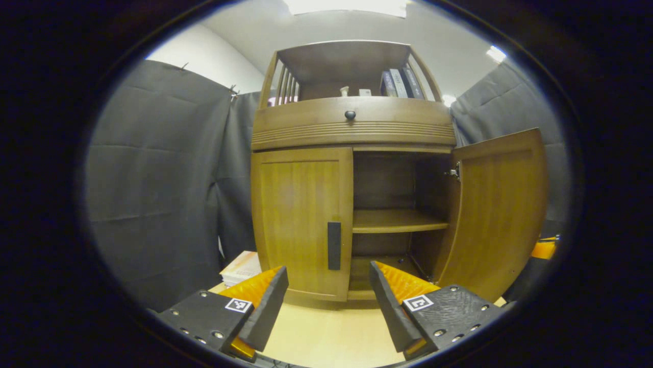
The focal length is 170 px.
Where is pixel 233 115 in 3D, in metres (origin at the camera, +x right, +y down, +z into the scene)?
(-0.712, -0.636, 1.018)

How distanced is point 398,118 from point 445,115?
15.7 centimetres

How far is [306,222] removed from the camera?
0.422 metres

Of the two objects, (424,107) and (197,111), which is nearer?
(424,107)

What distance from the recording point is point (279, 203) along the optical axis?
16.98 inches

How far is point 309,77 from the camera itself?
0.675 meters

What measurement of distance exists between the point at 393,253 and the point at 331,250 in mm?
535

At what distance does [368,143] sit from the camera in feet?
1.281

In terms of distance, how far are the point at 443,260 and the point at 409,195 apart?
42.4 centimetres

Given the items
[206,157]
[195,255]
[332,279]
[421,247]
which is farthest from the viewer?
[206,157]

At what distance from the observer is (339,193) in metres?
0.404

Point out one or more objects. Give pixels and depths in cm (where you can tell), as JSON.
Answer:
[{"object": "brown wooden double-door shoe cabinet", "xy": [352, 168], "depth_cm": 39.4}, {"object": "inner shelf", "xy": [397, 221], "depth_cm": 45.8}, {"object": "pale wooden tabletop", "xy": [331, 337]}]

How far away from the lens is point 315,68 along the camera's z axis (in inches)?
23.49

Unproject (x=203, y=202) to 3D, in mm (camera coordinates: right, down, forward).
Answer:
(-775, 110, 832)

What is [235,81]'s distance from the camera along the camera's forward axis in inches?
48.89

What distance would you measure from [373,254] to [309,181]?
0.602 metres

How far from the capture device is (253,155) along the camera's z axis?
0.437 meters

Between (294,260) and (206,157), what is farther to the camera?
(206,157)
